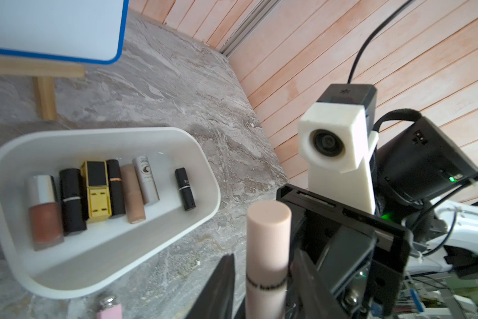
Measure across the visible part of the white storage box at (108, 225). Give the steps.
Physical span: about 16.8 cm
Edges: (105, 129), (111, 281)
Span in pixels = sqrt((111 - 105)^2 + (281 - 129)^2) = 152 px
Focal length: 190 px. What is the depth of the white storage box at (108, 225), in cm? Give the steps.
Distance = focal length * physical span / span in pixels = 190 * 16.8 / 152 = 21.0 cm
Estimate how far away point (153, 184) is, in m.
0.31
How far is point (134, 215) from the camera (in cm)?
27.0
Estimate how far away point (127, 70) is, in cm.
38.9
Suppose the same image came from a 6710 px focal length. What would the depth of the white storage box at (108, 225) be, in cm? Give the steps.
Distance = focal length * physical span / span in pixels = 6710 * 16.8 / 152 = 741.6 cm
